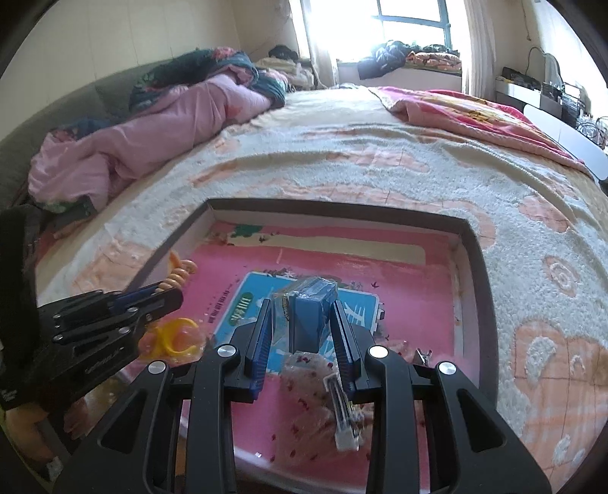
camera depth of the point at (216, 113): 0.657 metres
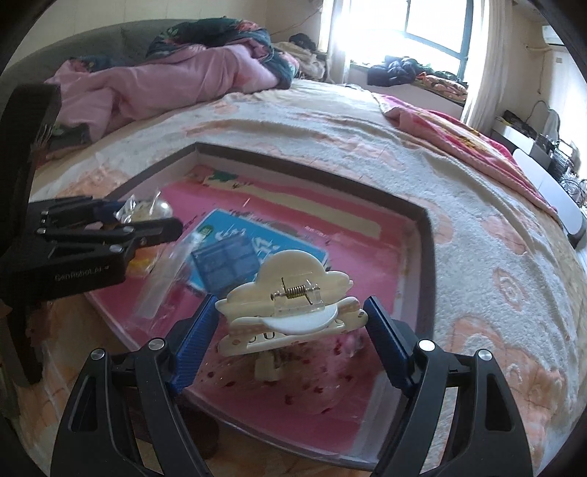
camera depth of the point at (240, 341): 0.092 metres
